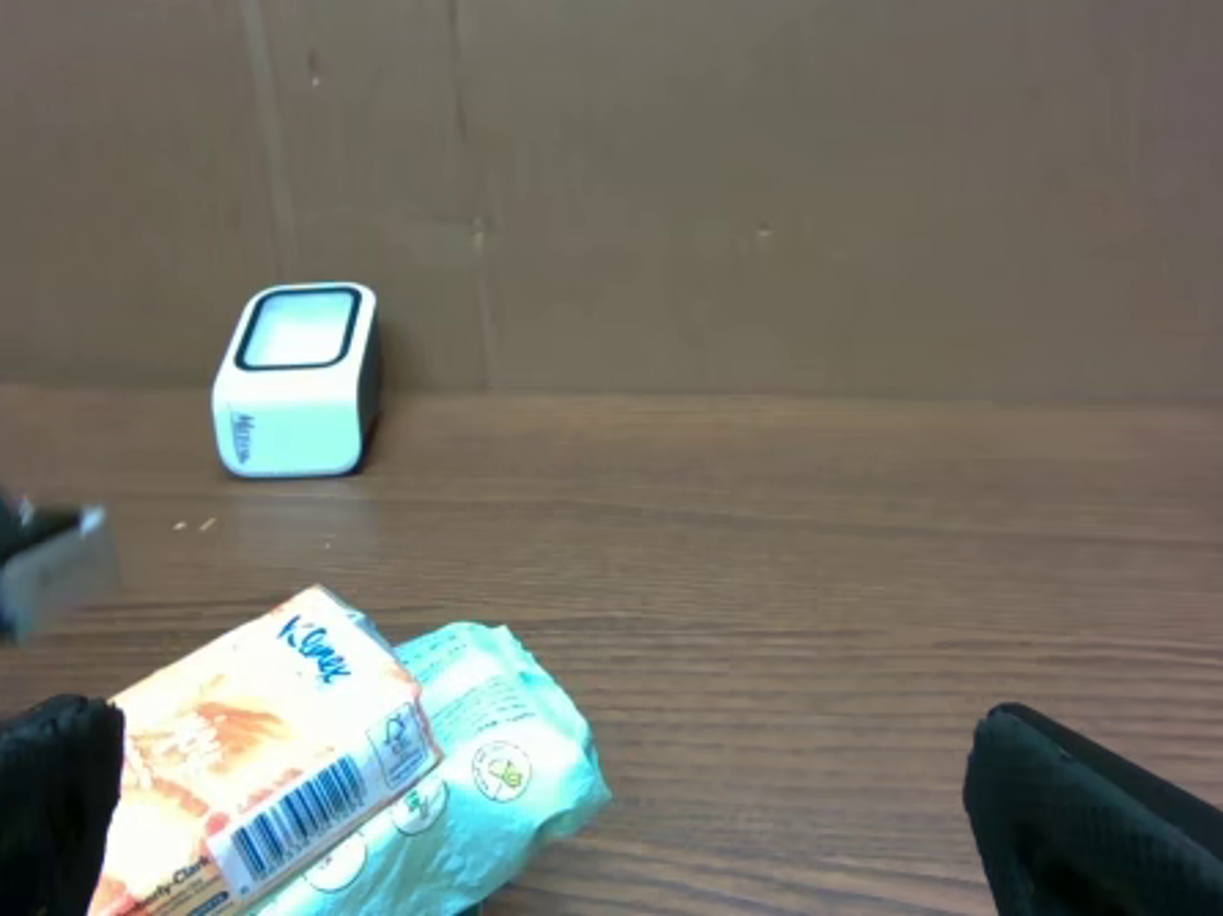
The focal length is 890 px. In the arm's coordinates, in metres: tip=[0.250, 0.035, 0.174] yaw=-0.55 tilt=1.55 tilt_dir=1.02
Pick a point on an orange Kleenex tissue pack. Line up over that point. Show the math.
Orange Kleenex tissue pack: pixel (283, 741)
Spot straight below the gripper: below the picture
Error right in the picture: about -0.056 m
Error up in the picture: about 0.061 m
Picture right, in the arm's axes = (cos(yaw), sin(yaw)) = (cos(-0.55), sin(-0.55)) = (0.853, -0.523)
Picture up, in the arm's axes = (-sin(yaw), cos(yaw)) = (0.523, 0.853)
Move = error right * picture right + error up * picture up = -0.056 * (0.853, -0.523) + 0.061 * (0.523, 0.853) = (-0.016, 0.081) m
Goal = tip + move = (0.250, 0.035) + (-0.016, 0.081) = (0.234, 0.116) m
Distance to move = sqrt((-0.016)^2 + 0.081^2) = 0.083 m
Already lined up (within 0.02 m)? 0.083 >= 0.02, so no
